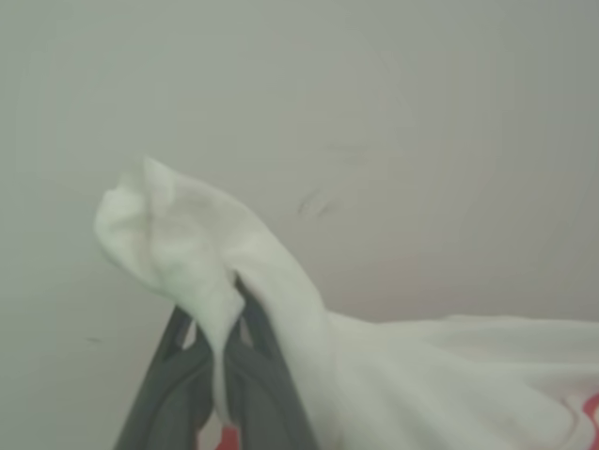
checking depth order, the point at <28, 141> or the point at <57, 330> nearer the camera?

The point at <28, 141>

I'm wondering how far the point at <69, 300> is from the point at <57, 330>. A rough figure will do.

About 23 mm

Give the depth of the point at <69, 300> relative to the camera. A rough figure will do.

About 254 mm

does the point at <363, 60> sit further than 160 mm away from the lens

Yep

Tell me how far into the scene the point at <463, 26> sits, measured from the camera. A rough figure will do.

About 246 mm

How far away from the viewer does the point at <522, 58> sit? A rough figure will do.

About 251 mm

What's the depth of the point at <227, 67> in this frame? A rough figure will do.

About 225 mm

